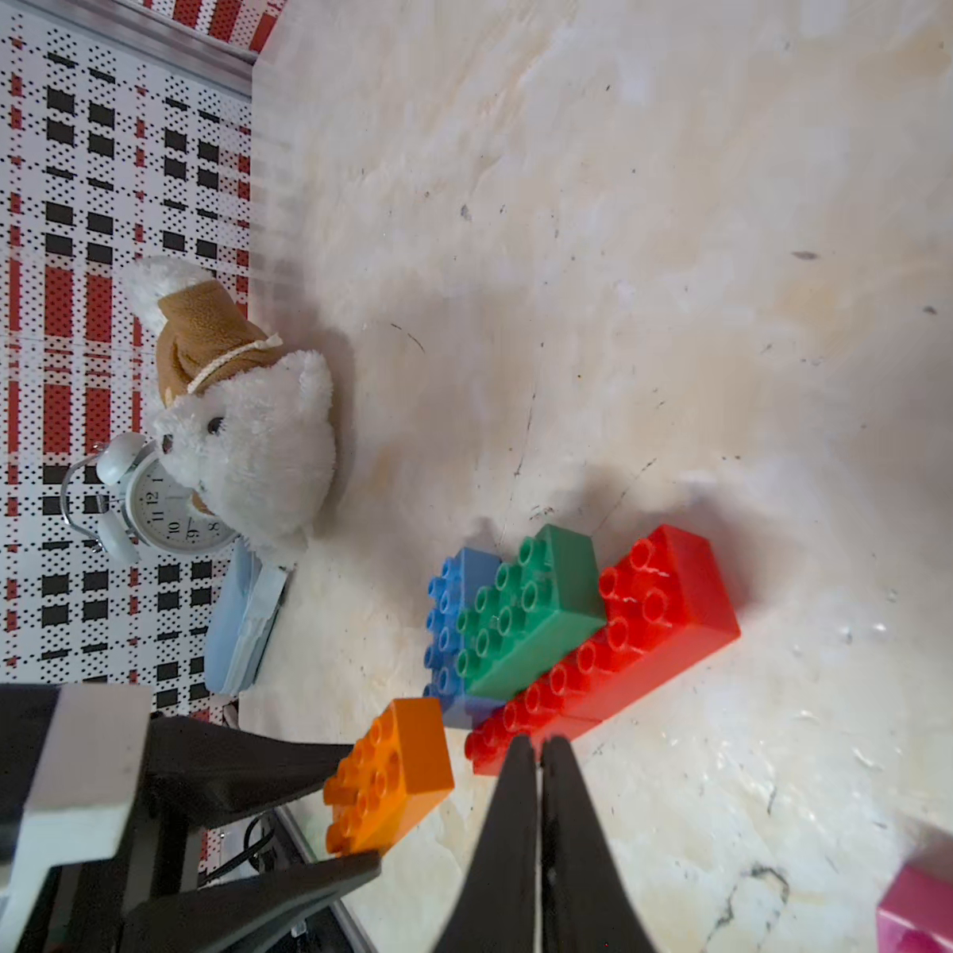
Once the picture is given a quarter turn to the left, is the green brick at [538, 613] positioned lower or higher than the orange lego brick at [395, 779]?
higher
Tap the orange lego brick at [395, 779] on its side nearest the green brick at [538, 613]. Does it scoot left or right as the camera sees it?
left
